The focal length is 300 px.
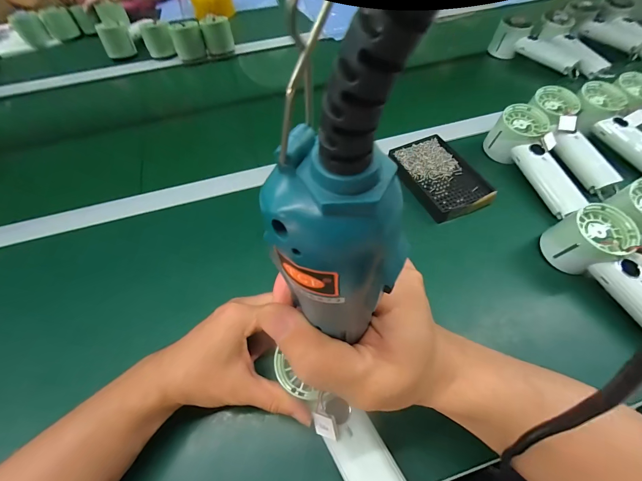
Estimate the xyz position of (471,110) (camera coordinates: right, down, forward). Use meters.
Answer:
(0.396, -0.340, 0.779)

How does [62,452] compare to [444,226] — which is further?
[444,226]

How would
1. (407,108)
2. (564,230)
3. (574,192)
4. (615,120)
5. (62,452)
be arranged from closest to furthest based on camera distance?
(62,452) < (564,230) < (574,192) < (615,120) < (407,108)

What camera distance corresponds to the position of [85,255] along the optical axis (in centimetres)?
59.8

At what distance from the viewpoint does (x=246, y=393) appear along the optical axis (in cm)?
24.3

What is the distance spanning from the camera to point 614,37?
25.00 inches

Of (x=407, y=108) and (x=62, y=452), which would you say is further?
(x=407, y=108)

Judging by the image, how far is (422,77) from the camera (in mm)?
777

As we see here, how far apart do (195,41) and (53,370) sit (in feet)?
3.38

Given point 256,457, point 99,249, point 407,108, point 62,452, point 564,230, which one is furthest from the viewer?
point 407,108

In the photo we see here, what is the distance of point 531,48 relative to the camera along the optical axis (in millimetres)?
624

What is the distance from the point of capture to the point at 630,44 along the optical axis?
0.62m

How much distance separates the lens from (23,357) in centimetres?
83.0

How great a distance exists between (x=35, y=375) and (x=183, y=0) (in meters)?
1.22

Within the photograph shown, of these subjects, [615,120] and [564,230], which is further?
[615,120]

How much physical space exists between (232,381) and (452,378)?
16.8 centimetres

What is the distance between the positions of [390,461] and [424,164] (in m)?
0.37

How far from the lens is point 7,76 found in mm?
778

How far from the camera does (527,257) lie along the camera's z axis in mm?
369

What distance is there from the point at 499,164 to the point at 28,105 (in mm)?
1218

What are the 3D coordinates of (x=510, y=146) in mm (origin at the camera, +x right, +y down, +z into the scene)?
(279, -139, 438)

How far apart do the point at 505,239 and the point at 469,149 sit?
17.3cm

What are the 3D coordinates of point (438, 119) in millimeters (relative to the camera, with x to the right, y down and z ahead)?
(322, -333, 815)
